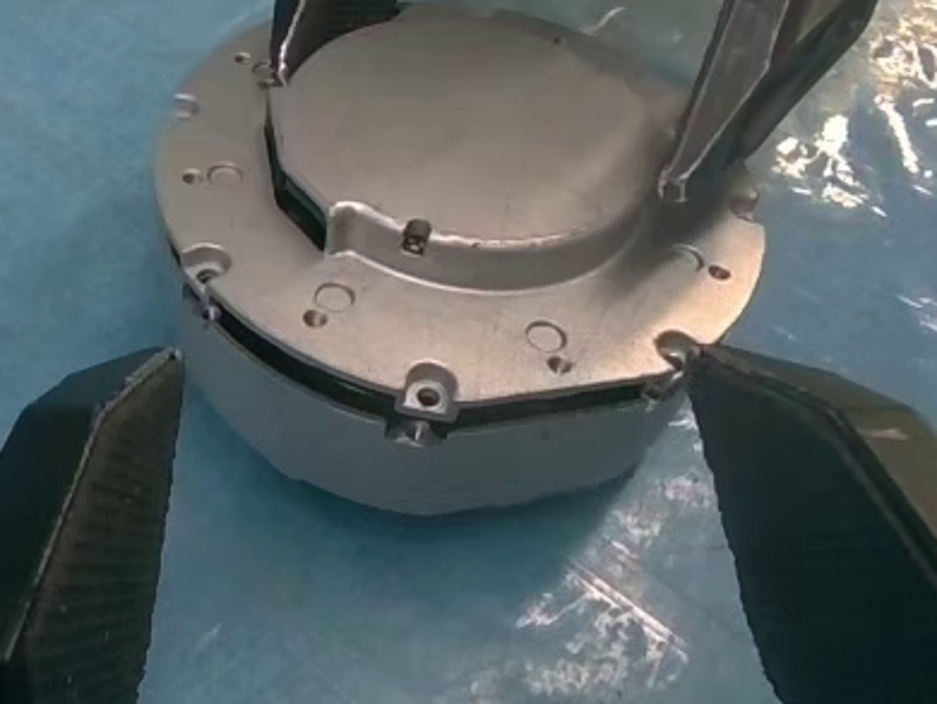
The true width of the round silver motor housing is 8.5 cm.
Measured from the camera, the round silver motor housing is 13.1 cm away.
